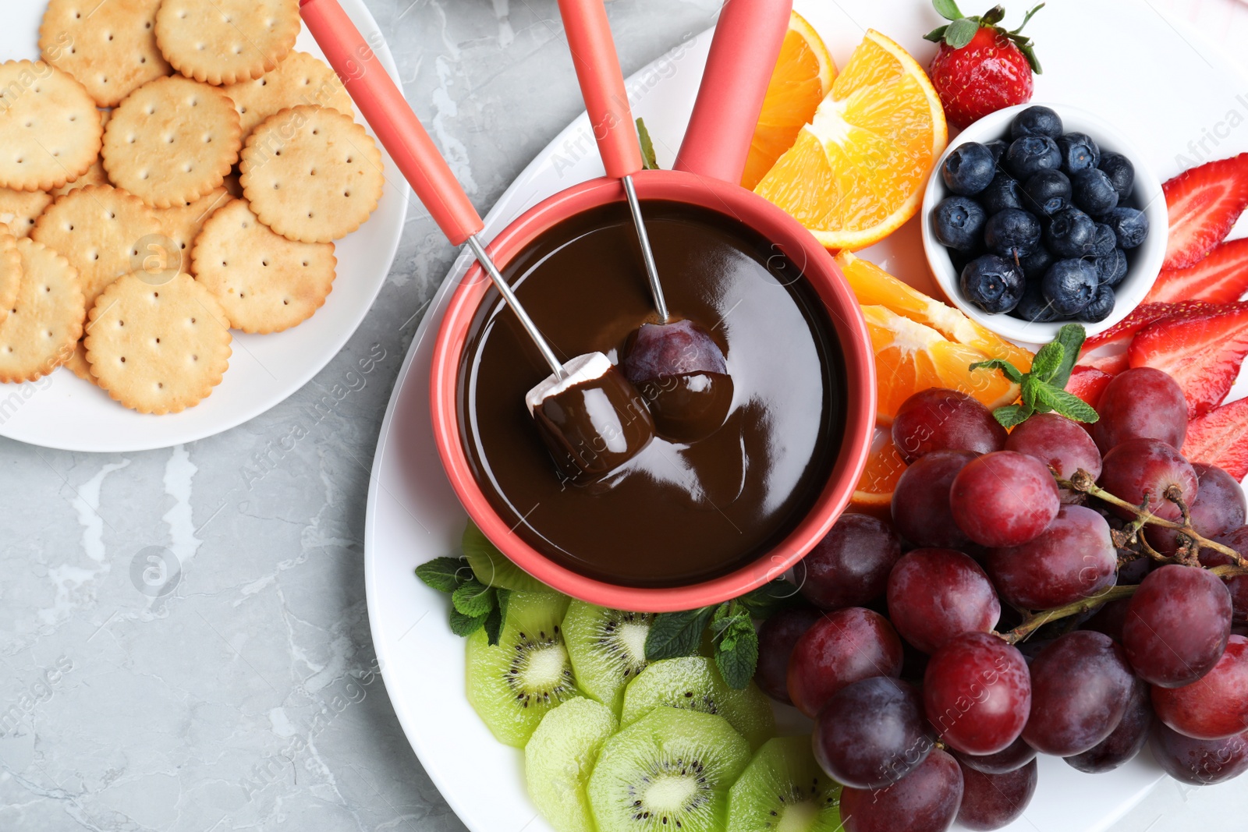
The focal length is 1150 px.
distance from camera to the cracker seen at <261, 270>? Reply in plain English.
The cracker seen at <261, 270> sits 14.7 in from the camera.
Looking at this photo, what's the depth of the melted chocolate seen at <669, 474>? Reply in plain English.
Along the camera's viewing axis, the melted chocolate seen at <669, 474> is 11.6 in out.
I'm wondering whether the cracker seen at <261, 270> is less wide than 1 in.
No
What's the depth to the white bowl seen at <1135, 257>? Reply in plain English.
The estimated depth of the white bowl seen at <1135, 257> from the camera is 13.5 in.
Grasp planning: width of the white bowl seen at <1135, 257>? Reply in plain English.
A grasp on the white bowl seen at <1135, 257> requires a jaw opening of about 2.8 in.
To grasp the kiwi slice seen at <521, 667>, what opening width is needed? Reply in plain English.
In reality, the kiwi slice seen at <521, 667> is 1.9 in wide.
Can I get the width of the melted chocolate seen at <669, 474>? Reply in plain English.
A gripper closing on the melted chocolate seen at <669, 474> needs an opening of about 3.9 in.
